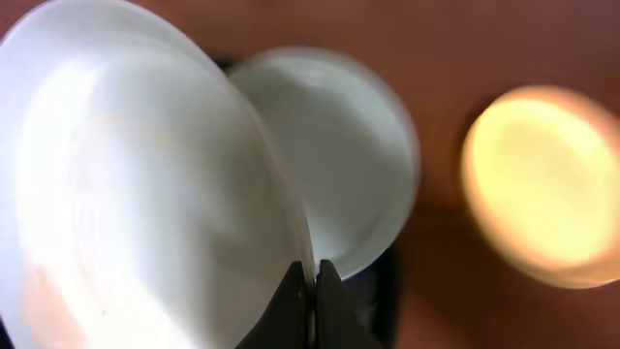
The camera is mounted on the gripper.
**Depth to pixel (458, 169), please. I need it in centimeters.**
30.6 cm.

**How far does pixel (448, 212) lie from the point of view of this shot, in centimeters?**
28.9 cm.

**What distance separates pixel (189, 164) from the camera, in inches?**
4.9 in.

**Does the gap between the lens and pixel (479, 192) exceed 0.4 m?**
No.

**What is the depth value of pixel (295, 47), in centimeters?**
31.9 cm.

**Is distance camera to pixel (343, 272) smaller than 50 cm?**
Yes.

